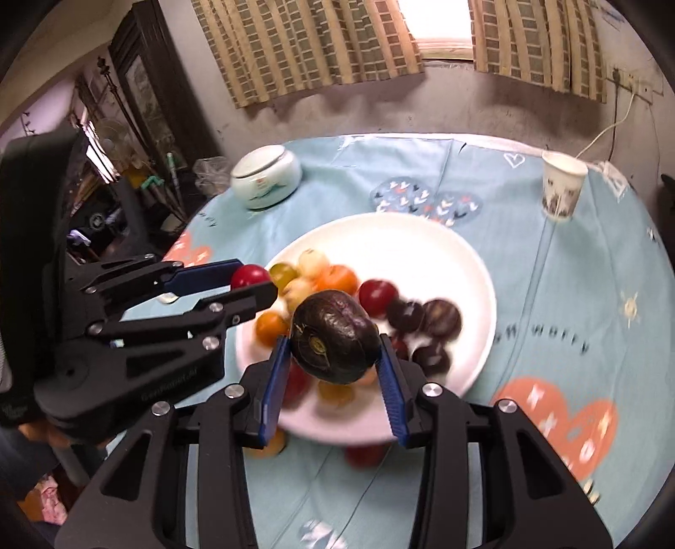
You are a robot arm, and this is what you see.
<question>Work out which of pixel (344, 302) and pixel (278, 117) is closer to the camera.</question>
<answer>pixel (344, 302)</answer>
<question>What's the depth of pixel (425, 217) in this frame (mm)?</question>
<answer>326 mm</answer>
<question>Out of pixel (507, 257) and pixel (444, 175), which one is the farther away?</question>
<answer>pixel (444, 175)</answer>
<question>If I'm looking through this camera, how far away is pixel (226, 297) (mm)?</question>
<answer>127 mm</answer>
